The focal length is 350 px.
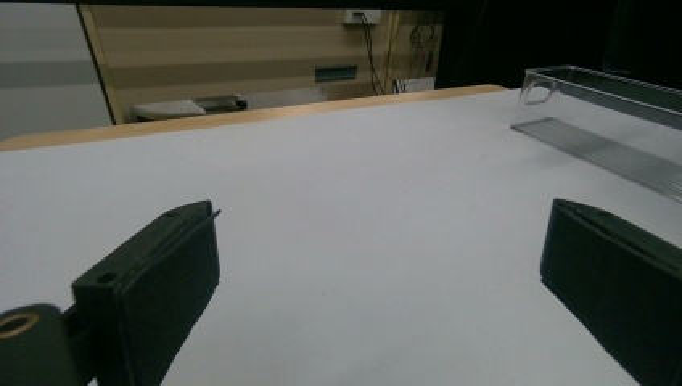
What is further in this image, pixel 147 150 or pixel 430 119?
pixel 430 119

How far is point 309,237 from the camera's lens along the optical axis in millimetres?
247

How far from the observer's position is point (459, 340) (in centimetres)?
18.2

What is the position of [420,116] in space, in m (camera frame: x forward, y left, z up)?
(0.472, -0.106, 0.104)

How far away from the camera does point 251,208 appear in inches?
10.69

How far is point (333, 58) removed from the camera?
5.062 feet

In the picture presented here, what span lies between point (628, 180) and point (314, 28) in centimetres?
133.3

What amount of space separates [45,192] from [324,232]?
22.3 centimetres

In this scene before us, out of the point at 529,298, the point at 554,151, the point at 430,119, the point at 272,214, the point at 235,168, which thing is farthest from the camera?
the point at 430,119

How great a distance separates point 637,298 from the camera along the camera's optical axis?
0.067m

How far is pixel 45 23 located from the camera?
1033 mm

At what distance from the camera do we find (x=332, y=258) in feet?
0.754

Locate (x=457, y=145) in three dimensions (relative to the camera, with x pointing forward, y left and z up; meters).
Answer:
(0.396, -0.131, 0.054)

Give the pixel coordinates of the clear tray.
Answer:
(603, 121)

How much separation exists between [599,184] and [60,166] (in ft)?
1.648

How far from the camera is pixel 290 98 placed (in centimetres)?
191.0

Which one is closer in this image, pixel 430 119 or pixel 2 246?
pixel 2 246

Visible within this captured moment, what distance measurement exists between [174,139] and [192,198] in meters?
0.124
